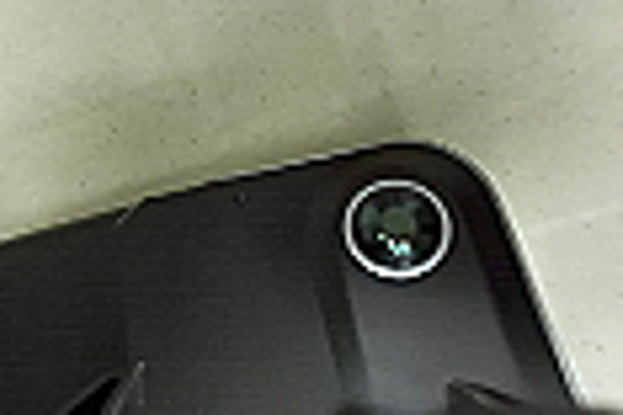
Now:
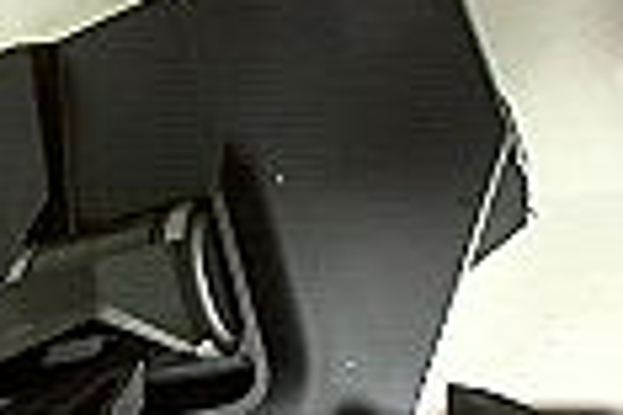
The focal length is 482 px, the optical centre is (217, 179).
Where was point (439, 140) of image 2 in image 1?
out of view
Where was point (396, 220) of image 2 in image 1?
out of view
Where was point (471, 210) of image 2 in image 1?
out of view
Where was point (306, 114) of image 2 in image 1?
out of view
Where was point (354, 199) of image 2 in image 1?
out of view
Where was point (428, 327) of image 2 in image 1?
out of view
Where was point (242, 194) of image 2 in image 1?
out of view
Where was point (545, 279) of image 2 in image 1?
out of view
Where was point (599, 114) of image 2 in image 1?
out of view
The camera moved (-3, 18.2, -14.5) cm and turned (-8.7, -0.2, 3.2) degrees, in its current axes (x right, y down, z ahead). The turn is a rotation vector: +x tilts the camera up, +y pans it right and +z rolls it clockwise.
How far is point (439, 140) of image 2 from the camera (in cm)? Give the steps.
Same point in image 1: out of view, so can't triangulate
Depth: about 37.5 cm
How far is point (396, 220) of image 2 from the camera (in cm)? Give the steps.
Same point in image 1: out of view, so can't triangulate
Depth: about 37.9 cm
